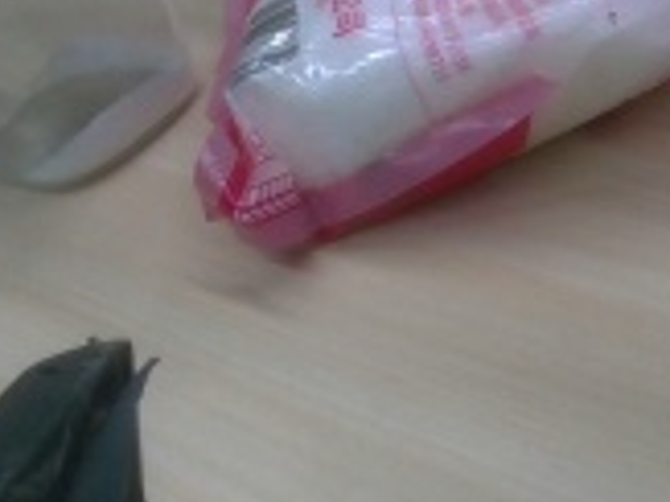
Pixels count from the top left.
[INFO] camera depth of the point at (6, 47): 256 millimeters
[INFO] depth reading for the point at (470, 76): 202 millimeters
[INFO] viewer distance to the point at (224, 471): 185 millimeters
[INFO] the point at (647, 397) camera depth: 173 millimeters
[INFO] the point at (544, 261) distance from lens: 208 millimeters
[INFO] the point at (454, 318) vs the point at (528, 475) farther: The point at (454, 318)
[INFO] line length the point at (528, 475) to the point at (647, 397): 29 millimeters
